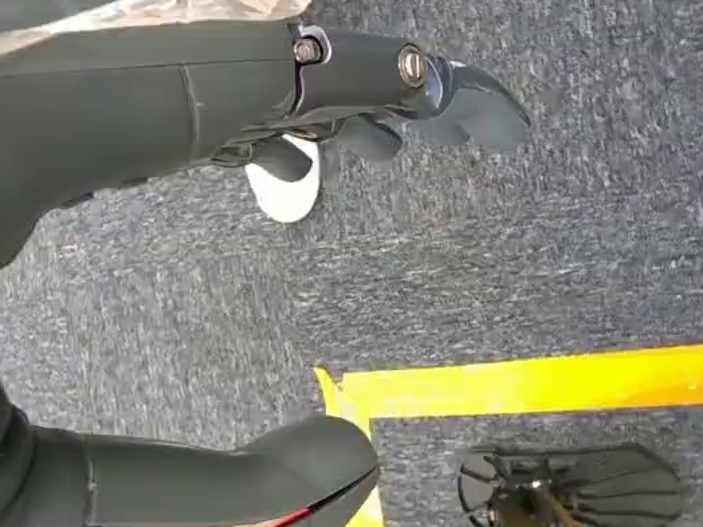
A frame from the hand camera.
How much distance separates the camera from the grey carpet at pixel 674,153 in cm? Return JSON.
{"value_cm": 54.7}
Need depth of the surface at 427,247 from the camera. Answer in cm. Return JSON.
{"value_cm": 67.9}
Could you tell me how far apart the grey carpet at pixel 674,153 and the surface at 421,293 really are in cm? Return JSON.
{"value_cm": 30.5}
